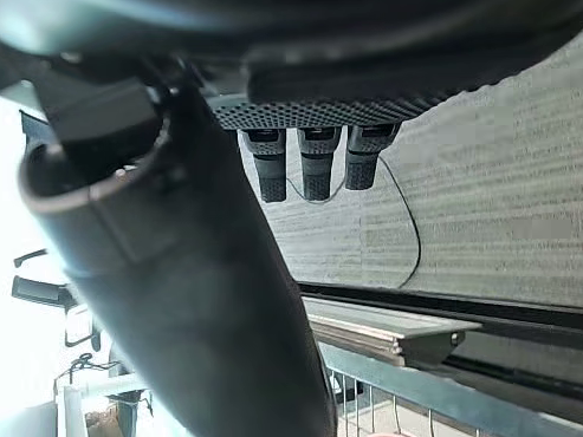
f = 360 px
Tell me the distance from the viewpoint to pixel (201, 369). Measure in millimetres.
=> Looks like 63 millimetres.
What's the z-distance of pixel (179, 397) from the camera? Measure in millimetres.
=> Maybe 65 millimetres.
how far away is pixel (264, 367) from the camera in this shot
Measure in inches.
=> Close to 2.7 inches.
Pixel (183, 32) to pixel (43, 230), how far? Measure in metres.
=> Roughly 0.033 metres.
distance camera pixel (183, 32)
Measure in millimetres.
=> It's roughly 45 millimetres from the lens.
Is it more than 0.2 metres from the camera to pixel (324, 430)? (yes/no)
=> no
